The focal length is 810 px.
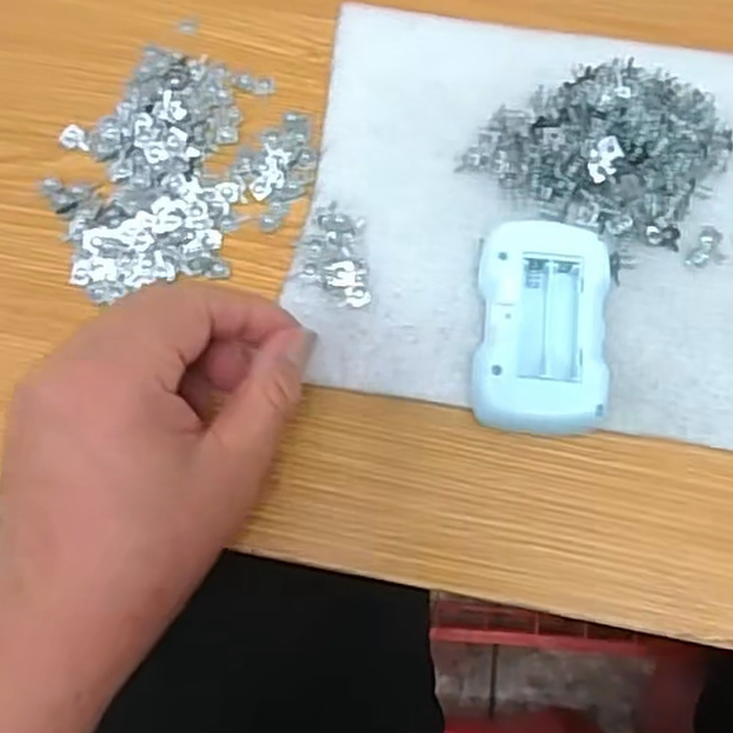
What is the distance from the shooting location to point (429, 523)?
321 mm

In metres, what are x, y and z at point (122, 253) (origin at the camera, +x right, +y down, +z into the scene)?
(-0.104, -0.049, 0.355)

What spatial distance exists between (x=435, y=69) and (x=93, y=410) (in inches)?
8.55

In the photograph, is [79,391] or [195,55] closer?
[79,391]

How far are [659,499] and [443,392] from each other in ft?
0.312

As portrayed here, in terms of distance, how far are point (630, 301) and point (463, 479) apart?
0.101m

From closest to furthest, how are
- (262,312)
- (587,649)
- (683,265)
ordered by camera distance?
(262,312)
(683,265)
(587,649)

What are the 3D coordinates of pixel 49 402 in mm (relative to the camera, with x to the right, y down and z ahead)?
(-96, 10, 259)

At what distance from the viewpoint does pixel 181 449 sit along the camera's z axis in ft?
0.870

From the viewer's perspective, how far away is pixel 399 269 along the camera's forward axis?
1.118 feet

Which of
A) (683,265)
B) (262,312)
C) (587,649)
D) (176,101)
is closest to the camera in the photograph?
(262,312)

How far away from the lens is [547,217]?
341mm

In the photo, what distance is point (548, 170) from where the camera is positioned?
33.9 centimetres

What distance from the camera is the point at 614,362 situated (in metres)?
0.326

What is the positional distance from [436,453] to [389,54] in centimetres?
18.6

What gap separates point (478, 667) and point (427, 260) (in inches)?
31.05

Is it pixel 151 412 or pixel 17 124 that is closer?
pixel 151 412

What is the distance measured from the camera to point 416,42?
371 mm

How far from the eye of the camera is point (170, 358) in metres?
0.266

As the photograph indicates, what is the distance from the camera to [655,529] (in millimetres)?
316

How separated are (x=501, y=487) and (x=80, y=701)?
16.1 cm

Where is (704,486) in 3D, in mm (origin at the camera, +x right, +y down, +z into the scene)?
(135, 48, 319)
